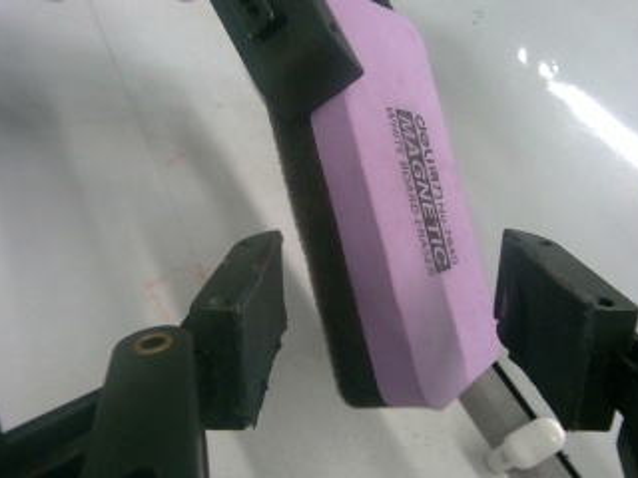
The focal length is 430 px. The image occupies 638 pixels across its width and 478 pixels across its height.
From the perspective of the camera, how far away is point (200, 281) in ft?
0.664

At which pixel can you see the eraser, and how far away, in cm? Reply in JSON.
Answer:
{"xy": [393, 200], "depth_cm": 11.3}

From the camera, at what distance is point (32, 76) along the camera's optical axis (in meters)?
0.263

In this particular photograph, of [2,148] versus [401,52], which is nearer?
[401,52]

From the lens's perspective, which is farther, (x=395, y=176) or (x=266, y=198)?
(x=266, y=198)

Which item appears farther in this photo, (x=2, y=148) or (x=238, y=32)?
(x=2, y=148)

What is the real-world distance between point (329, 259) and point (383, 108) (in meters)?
0.044

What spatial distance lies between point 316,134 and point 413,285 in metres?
0.046

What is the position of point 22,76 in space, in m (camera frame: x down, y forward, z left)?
(-0.094, 0.262, 0.170)

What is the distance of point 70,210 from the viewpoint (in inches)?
8.39

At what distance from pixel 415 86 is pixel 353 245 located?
0.057m

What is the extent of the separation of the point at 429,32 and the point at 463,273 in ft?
0.502

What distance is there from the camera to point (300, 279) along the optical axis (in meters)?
0.214

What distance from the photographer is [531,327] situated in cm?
8.2

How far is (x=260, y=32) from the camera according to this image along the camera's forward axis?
0.101 m

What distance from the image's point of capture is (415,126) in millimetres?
126

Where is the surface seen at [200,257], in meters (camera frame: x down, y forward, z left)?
(0.009, 0.211, 0.056)

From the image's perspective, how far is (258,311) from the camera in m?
0.079

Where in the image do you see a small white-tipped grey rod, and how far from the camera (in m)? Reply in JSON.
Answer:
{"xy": [525, 449], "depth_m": 0.154}
